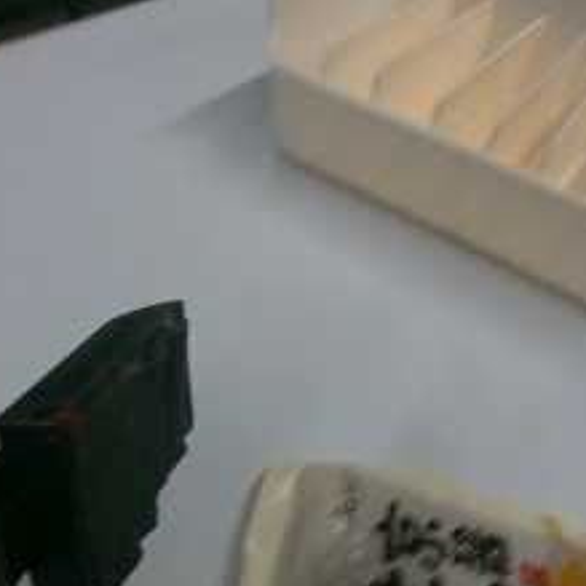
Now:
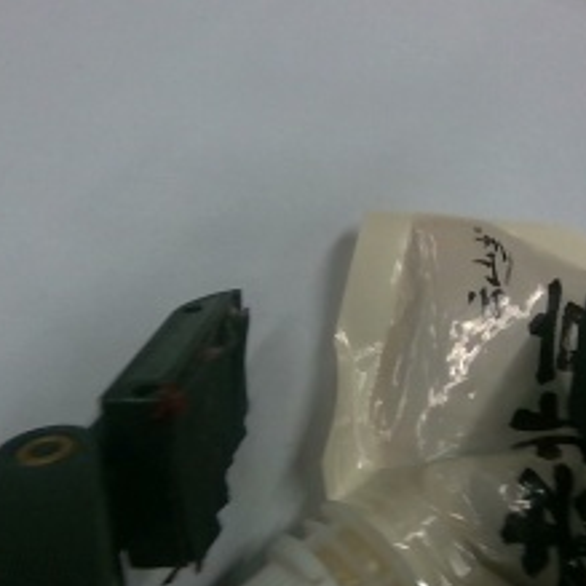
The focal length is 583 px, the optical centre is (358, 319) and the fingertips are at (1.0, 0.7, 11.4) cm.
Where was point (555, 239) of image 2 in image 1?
[398, 471]
